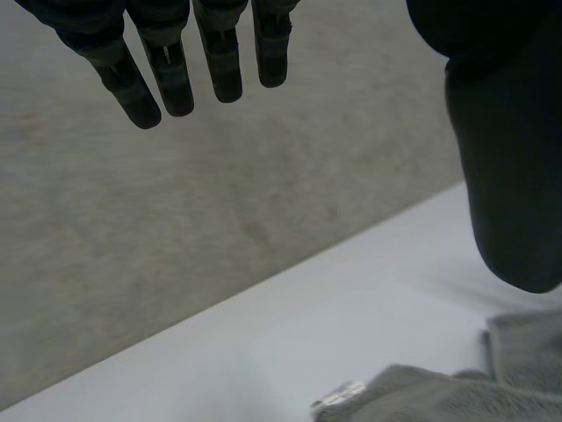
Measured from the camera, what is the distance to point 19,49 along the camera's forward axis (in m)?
0.508

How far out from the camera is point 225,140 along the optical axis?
2.128 feet

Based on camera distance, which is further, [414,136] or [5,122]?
[414,136]

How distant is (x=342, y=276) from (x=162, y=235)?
1.082 ft

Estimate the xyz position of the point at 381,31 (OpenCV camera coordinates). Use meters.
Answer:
(0.221, -0.404, 0.758)

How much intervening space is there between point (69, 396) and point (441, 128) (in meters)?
0.935

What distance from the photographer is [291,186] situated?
0.714 meters

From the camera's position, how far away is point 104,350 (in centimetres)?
60.3

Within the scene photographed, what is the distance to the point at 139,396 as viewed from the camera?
467mm

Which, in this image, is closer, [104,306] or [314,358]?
[314,358]

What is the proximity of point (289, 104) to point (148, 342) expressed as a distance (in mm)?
521

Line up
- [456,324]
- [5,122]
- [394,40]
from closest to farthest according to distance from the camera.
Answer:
[456,324] → [5,122] → [394,40]

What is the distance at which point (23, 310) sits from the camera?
549 mm

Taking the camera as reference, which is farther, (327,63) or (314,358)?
(327,63)

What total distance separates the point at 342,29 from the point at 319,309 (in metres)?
0.570

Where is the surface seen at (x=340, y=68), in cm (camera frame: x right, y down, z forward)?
(12.4, -30.9, 72.8)

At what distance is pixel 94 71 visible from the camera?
54.9 centimetres

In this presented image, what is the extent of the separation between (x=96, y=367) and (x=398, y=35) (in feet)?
2.968

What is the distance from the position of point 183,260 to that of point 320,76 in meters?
0.462

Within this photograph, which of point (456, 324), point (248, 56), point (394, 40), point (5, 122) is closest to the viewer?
point (456, 324)

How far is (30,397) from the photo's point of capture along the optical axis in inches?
22.06

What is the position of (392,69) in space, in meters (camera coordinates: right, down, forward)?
(0.251, -0.328, 0.781)

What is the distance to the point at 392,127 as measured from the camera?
0.800m
